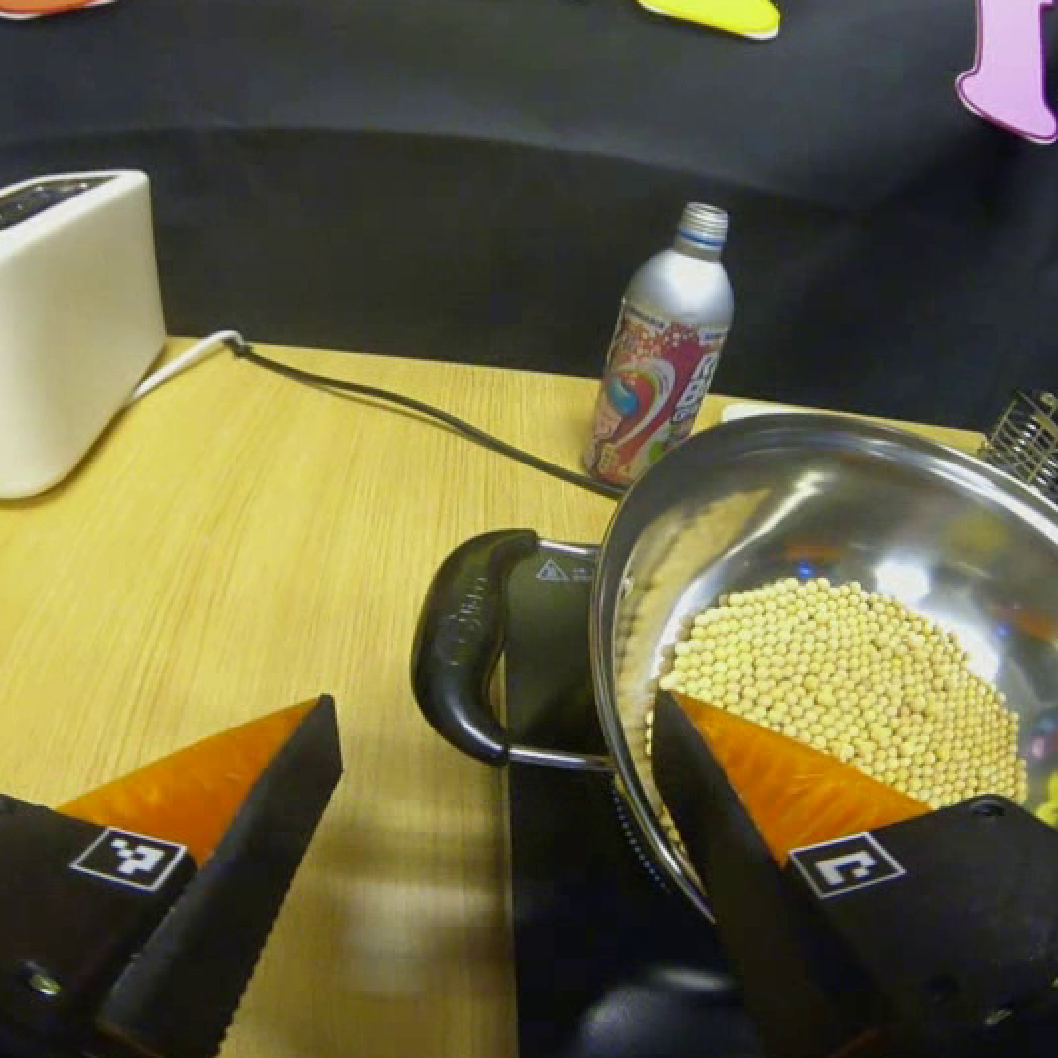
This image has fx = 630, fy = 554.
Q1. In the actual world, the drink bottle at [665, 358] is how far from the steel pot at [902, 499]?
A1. 14.3 cm

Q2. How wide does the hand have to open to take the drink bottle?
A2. 5.9 cm

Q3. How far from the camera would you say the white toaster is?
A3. 22.9 cm

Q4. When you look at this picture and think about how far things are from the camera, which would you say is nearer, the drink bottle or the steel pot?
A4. the steel pot

